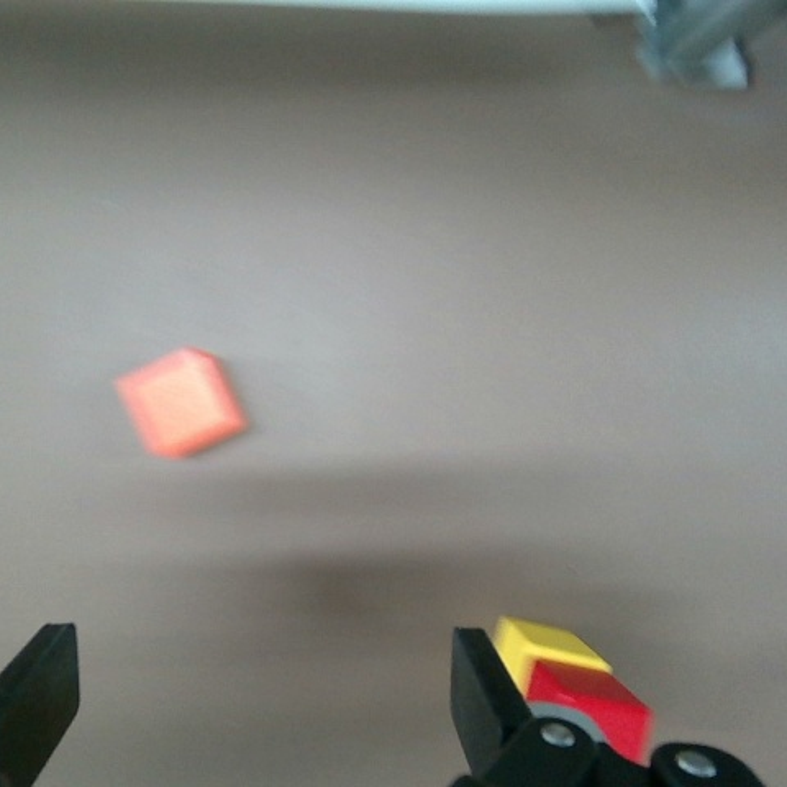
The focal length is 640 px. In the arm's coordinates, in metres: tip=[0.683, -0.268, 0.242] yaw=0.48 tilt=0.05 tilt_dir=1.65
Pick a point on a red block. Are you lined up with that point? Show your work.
Red block: at (591, 692)
Where the gripper would land: (283, 480)
Error right in the image: about 0.169 m
Error up in the image: about -0.108 m
Image right, in the arm's axes = (cos(yaw), sin(yaw)) = (cos(0.48), sin(0.48)) = (0.887, 0.462)
Image up, in the arm's axes = (-sin(yaw), cos(yaw)) = (-0.462, 0.887)
Move = error right * image right + error up * image up = 0.169 * (0.887, 0.462) + (-0.108) * (-0.462, 0.887) = (0.200, -0.018) m
New position = tip + move = (0.683, -0.268) + (0.200, -0.018) = (0.883, -0.286) m
Length of the move = sqrt(0.200^2 + (-0.018)^2) = 0.201 m
Lined up (within 0.02 m)? 0.201 >= 0.02, so no
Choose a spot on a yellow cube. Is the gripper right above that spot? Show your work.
Yellow cube: at (525, 643)
Where the gripper would land: (283, 480)
Error right in the image: about 0.147 m
Error up in the image: about -0.098 m
Image right, in the arm's axes = (cos(yaw), sin(yaw)) = (cos(0.48), sin(0.48)) = (0.887, 0.462)
Image up, in the arm's axes = (-sin(yaw), cos(yaw)) = (-0.462, 0.887)
Move = error right * image right + error up * image up = 0.147 * (0.887, 0.462) + (-0.098) * (-0.462, 0.887) = (0.176, -0.019) m
New position = tip + move = (0.683, -0.268) + (0.176, -0.019) = (0.859, -0.287) m
Length of the move = sqrt(0.176^2 + (-0.019)^2) = 0.177 m
Lined up (within 0.02 m)? 0.177 >= 0.02, so no
